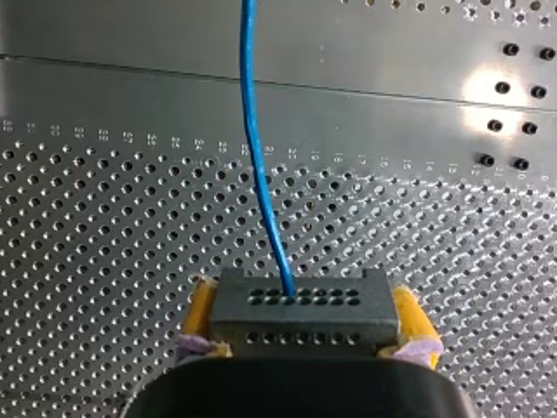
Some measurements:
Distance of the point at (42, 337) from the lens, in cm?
about 50.5 cm
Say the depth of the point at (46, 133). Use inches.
about 17.7 in
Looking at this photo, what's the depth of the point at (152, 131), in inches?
about 17.6 in
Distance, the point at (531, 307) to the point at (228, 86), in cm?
about 34.4 cm
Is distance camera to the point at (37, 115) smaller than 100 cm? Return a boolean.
true
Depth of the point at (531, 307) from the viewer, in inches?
about 19.1 in
